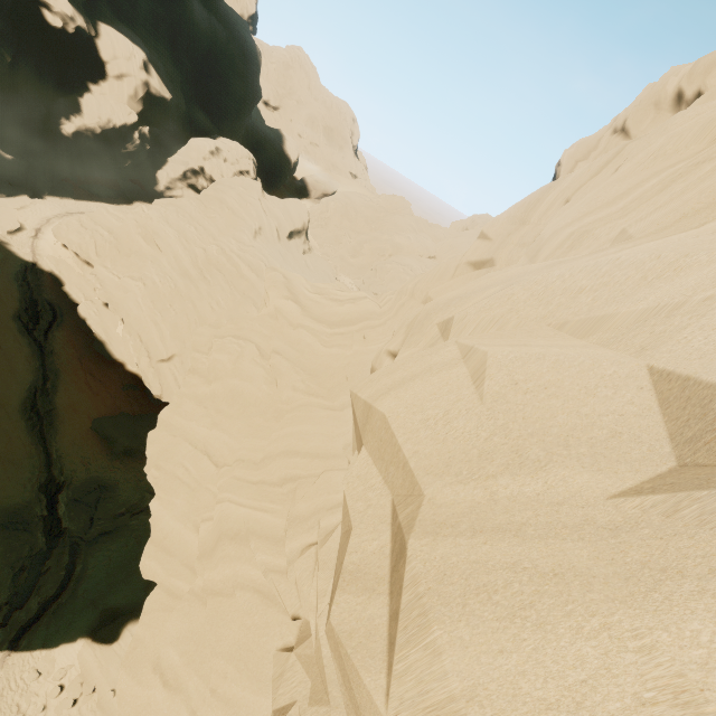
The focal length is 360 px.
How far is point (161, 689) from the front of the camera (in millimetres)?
7875

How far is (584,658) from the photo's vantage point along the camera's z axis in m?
1.16

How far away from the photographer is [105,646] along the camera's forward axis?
67.3ft

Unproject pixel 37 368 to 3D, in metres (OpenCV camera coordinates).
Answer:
(-27.22, 0.90, 30.41)

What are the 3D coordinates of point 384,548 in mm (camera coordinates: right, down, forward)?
(174, 1261, 2367)

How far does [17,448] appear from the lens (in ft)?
87.5

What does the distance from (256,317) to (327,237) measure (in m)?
62.7

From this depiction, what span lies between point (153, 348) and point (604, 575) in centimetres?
3511

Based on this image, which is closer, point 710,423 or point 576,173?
point 710,423

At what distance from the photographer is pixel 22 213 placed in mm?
39594

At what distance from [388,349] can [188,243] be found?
37177mm

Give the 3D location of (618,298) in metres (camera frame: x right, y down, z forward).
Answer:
(1.93, -0.44, 2.66)

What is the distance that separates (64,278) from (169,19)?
46539mm

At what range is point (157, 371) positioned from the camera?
1231 inches

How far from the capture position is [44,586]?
73.9 feet

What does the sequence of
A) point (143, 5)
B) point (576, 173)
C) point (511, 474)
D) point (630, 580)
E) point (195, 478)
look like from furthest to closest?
point (143, 5) → point (195, 478) → point (576, 173) → point (511, 474) → point (630, 580)

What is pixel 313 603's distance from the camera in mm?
4715

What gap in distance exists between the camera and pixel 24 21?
3722cm

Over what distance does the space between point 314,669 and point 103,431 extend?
34.2 metres

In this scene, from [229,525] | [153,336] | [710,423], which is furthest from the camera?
[153,336]

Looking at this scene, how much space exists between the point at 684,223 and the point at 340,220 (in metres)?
77.0

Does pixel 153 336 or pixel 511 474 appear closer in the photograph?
pixel 511 474
